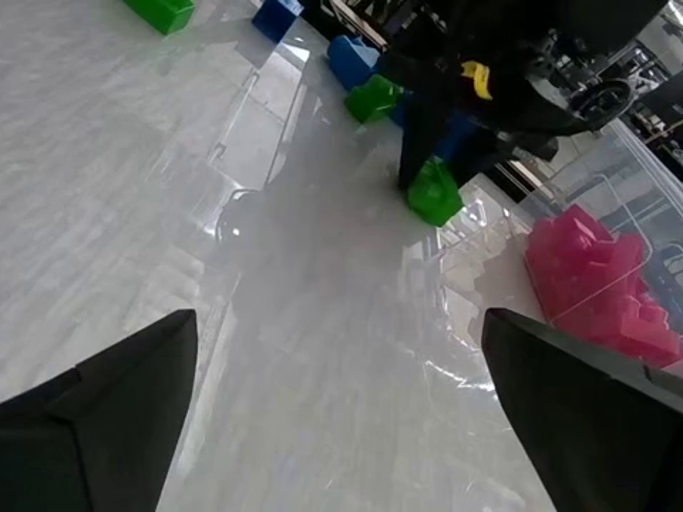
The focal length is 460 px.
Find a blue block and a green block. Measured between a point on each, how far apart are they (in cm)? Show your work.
Blue block: pixel (352, 57), depth ≈ 47.0 cm
Green block: pixel (372, 100), depth ≈ 44.4 cm
Gap in the image plane ≈ 5.5 cm
Depth gap = 47.0 - 44.4 = 2.6 cm
Distance = √(gap in the image plane² + depth gap²) = √(5.5² + 2.6²) = 6.1 cm
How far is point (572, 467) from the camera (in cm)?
7.7
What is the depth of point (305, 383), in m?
0.227
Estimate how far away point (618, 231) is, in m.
0.455
